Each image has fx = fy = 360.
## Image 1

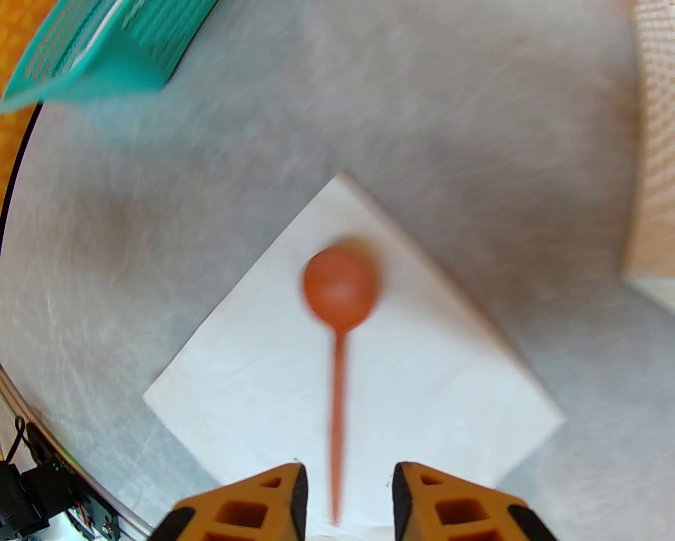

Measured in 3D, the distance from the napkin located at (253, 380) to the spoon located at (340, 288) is 8.3 centimeters.
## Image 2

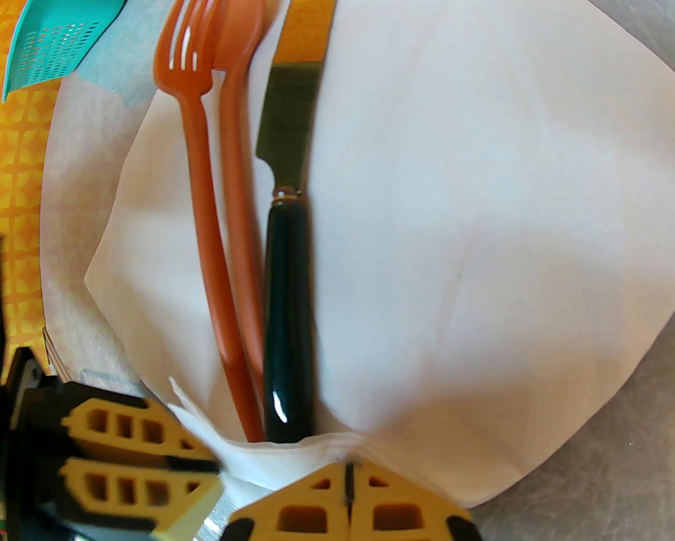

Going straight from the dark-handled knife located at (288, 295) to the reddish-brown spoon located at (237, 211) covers 3.0 centimeters.
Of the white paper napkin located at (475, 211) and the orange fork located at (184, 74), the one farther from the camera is the orange fork.
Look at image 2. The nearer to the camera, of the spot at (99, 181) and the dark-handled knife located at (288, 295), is the dark-handled knife located at (288, 295).
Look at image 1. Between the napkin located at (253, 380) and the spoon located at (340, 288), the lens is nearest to the spoon.
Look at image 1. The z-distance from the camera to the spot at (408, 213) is 18.9 centimeters.
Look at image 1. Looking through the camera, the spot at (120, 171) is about 24.0 centimeters away.
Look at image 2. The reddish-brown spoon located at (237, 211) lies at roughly 9.6 centimeters from the camera.
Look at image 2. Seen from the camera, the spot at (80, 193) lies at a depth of 21.4 centimeters.
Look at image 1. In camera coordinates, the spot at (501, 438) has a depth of 17.5 centimeters.
